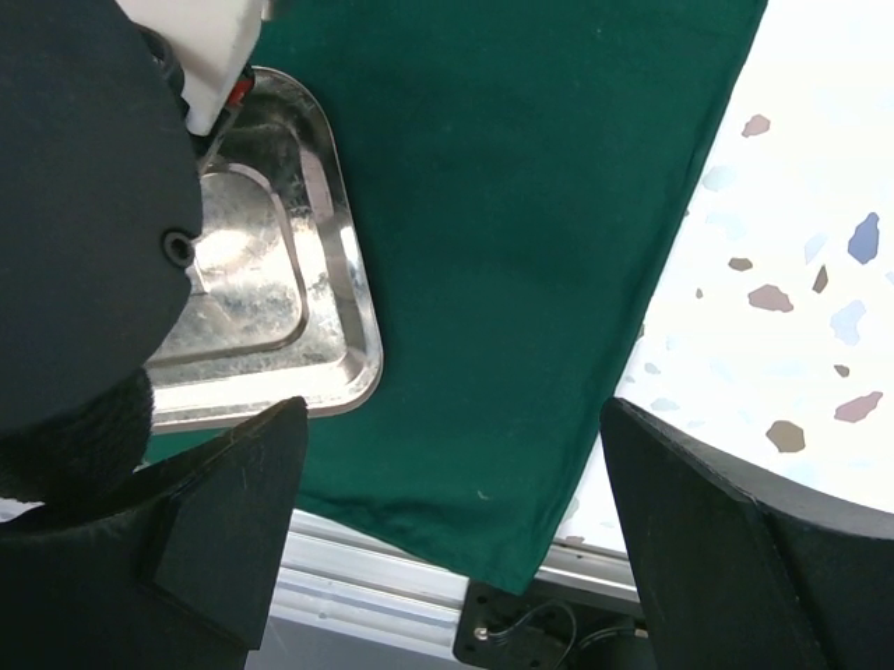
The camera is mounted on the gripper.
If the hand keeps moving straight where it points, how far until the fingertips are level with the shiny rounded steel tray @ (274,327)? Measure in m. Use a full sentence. Counting only the direction the gripper points, the shiny rounded steel tray is ahead of the jaw tips by 0.104 m.
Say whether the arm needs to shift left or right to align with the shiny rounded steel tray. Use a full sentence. Relative to the end effector, the shiny rounded steel tray falls on the left.
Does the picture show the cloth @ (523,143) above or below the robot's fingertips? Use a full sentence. The cloth @ (523,143) appears above the robot's fingertips in the picture.
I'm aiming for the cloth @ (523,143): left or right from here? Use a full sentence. Compared with the jaws, the cloth is off to the right.
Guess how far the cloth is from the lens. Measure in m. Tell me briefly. The camera is separated from the cloth by 0.238 m.
